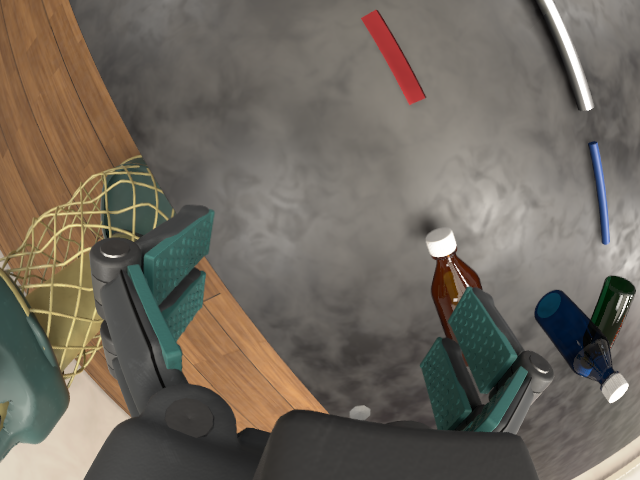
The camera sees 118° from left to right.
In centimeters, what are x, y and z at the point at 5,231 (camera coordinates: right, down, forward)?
(-251.8, -6.8, 157.2)

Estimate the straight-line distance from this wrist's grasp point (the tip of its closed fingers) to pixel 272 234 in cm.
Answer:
18.1

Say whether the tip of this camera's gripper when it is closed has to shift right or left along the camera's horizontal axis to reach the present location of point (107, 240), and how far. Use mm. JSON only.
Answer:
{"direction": "left", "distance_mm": 67}

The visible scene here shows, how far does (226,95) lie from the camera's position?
255mm

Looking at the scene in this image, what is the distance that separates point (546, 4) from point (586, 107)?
10.9 centimetres

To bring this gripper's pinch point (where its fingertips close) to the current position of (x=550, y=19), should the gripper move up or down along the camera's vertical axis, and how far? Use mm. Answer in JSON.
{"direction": "up", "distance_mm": 236}

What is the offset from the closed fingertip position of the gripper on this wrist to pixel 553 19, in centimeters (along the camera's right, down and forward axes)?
(21.7, -23.5, 4.8)

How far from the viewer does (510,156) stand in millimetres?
256

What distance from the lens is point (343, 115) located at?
0.842 ft

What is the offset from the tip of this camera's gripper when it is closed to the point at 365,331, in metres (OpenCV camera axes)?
(0.048, 0.079, 0.209)

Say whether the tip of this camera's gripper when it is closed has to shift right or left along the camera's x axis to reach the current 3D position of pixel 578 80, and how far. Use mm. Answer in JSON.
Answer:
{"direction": "right", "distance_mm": 249}

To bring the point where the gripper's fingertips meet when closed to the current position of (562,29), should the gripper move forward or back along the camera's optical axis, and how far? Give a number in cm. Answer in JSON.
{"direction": "forward", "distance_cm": 4.8}

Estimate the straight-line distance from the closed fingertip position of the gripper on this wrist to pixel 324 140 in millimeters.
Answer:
175

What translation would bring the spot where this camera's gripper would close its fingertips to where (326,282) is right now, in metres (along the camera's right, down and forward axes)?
(0.002, 0.018, 0.188)

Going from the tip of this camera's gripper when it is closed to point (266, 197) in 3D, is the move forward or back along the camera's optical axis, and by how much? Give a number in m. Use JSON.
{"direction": "forward", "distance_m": 0.157}

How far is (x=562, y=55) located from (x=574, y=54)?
13mm

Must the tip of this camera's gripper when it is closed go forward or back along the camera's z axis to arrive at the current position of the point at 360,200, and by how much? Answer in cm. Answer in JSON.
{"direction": "forward", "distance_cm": 15.2}

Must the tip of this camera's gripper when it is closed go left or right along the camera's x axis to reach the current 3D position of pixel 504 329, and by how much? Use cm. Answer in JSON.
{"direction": "right", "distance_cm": 6.4}

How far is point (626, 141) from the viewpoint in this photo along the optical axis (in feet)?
0.745
